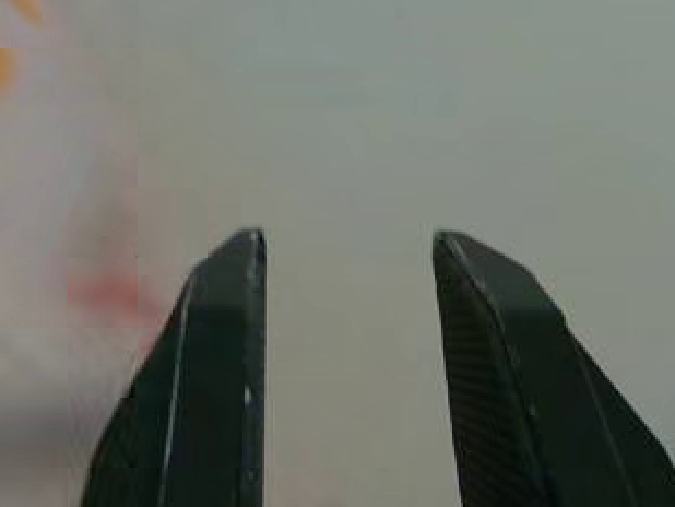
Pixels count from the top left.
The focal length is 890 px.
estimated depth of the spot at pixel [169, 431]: 3 inches
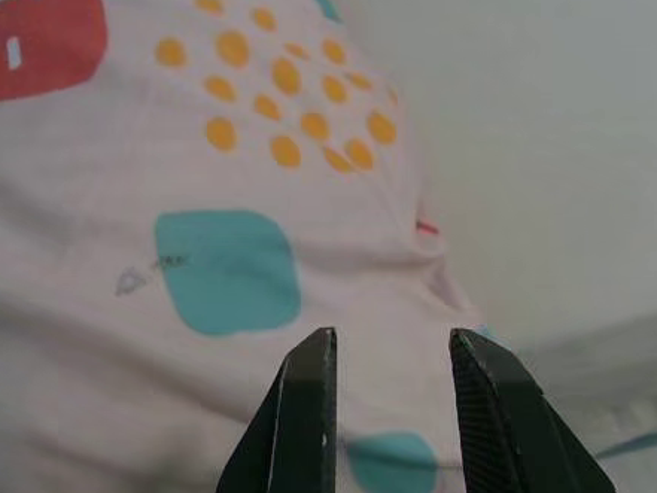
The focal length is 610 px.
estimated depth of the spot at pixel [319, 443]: 3 inches
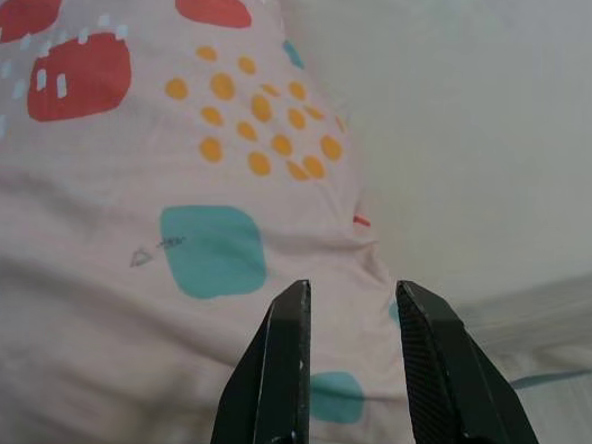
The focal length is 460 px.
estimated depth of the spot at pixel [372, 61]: 18 inches
